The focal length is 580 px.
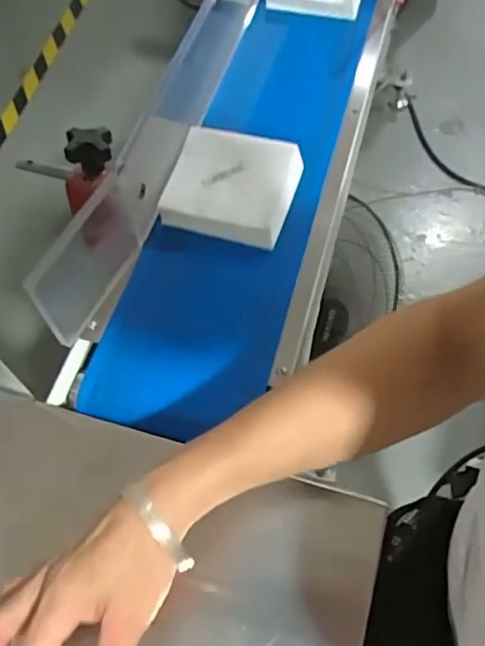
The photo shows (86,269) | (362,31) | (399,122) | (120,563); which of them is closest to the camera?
(120,563)

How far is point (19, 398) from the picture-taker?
0.492 meters

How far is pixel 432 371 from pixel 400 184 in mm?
1530

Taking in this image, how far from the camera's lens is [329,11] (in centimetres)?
72.8

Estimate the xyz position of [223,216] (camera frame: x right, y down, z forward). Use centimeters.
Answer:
(-1.8, -10.3, 56.3)

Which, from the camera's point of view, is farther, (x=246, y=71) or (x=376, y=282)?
(x=376, y=282)

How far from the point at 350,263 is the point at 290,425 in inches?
31.01

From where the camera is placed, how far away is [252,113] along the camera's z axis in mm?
743

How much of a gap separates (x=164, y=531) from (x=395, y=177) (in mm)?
1644

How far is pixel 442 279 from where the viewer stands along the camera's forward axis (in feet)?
5.149

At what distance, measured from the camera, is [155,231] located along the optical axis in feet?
1.920

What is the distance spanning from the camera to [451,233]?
1.575 m

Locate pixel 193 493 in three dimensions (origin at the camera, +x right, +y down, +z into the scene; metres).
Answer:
(-0.029, 0.101, 0.343)

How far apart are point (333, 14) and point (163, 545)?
67.4 centimetres

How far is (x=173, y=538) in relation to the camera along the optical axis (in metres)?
0.331

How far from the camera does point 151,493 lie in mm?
339

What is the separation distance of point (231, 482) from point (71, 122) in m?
1.702

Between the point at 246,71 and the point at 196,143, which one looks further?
the point at 246,71

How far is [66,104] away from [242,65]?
1.235 meters

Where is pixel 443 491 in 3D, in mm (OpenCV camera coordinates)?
(198, 167, 563)

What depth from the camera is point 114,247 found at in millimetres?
531

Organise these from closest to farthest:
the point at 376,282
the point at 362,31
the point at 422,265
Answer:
the point at 362,31, the point at 376,282, the point at 422,265

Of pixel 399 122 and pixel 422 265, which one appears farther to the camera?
pixel 399 122
